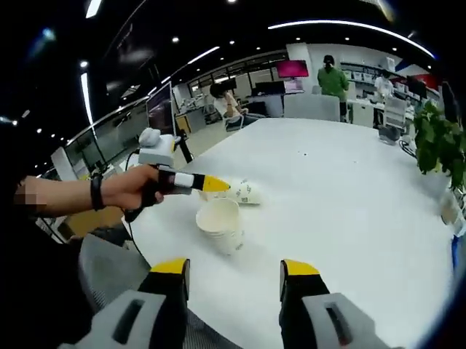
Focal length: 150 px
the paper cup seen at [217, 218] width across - 6.6 cm.
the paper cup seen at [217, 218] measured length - 10.1 cm.
